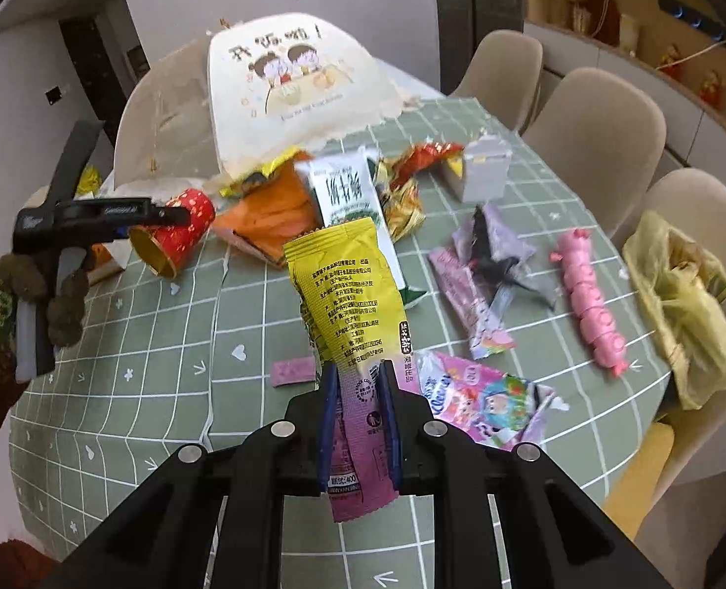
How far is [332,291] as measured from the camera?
12.1cm

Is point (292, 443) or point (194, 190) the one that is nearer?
point (292, 443)

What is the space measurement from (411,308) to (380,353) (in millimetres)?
136

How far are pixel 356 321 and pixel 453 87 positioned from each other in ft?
6.755

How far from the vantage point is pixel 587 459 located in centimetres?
15.7

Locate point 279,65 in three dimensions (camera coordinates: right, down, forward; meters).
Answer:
(-0.129, -0.363, 0.369)

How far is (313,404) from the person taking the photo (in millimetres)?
89

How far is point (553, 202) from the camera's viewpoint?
308 mm

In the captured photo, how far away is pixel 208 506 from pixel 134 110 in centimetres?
67.6

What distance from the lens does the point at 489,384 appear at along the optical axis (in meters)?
0.199

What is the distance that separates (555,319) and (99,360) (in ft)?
1.575

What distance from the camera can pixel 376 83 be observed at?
45.4 cm

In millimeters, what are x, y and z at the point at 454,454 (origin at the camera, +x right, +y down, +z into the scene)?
(23, 39, 65)

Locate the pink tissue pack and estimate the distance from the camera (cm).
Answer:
[483, 399], 19.6 cm

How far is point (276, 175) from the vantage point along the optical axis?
0.319 meters

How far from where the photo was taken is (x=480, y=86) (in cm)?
102.8

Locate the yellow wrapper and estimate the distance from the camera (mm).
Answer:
(348,309), 120 mm

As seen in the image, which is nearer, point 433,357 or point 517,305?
point 433,357

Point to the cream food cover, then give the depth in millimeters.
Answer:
[290, 87], 386 millimeters

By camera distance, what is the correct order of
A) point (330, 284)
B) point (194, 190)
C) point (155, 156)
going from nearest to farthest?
point (330, 284)
point (194, 190)
point (155, 156)
